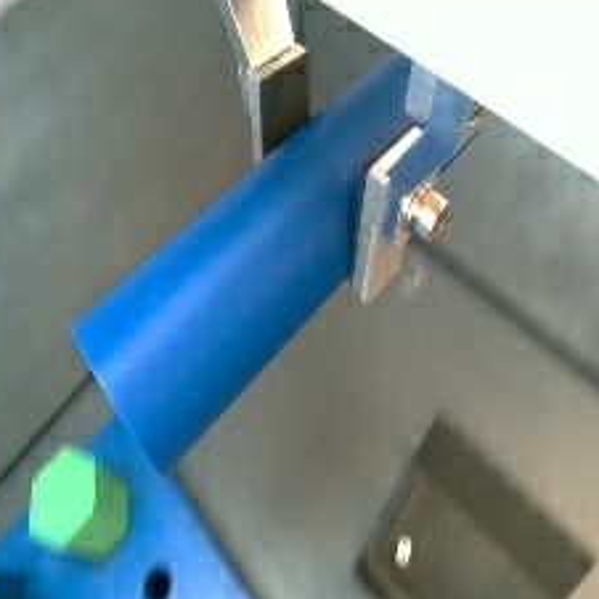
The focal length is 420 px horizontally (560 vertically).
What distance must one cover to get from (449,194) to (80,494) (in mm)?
350

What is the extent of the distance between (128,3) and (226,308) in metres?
0.34

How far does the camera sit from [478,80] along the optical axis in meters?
0.07

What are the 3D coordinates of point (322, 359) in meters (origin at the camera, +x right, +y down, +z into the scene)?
(0.020, 0.040, 0.372)

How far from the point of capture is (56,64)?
337 millimetres

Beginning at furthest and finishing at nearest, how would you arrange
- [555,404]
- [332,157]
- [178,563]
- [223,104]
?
[223,104]
[555,404]
[178,563]
[332,157]

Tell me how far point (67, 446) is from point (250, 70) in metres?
0.32

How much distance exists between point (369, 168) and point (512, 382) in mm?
297

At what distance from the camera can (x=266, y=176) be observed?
129mm

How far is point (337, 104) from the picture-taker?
14.5 cm

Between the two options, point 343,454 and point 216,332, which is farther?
point 343,454

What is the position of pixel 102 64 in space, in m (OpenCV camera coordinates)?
(-0.169, -0.151, 0.354)

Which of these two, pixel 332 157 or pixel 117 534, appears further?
pixel 117 534

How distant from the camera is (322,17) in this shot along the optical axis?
441 millimetres

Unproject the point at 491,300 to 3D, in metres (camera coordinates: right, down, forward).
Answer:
(0.180, 0.001, 0.388)

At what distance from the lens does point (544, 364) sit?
36.2 cm

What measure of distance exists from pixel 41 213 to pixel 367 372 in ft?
0.96

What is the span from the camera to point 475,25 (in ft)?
0.23

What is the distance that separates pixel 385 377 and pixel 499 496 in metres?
0.11

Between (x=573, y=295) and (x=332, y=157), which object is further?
(x=573, y=295)

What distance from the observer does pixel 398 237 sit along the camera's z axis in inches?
4.83

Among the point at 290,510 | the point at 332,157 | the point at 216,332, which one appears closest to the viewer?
the point at 216,332

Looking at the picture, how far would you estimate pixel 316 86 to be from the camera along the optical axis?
1.484 ft
